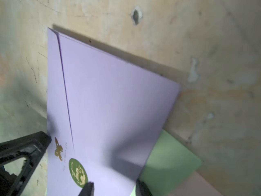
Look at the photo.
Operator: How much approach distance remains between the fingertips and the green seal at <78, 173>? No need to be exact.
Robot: 0.04 m forward.
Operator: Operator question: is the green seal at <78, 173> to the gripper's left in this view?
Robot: Yes
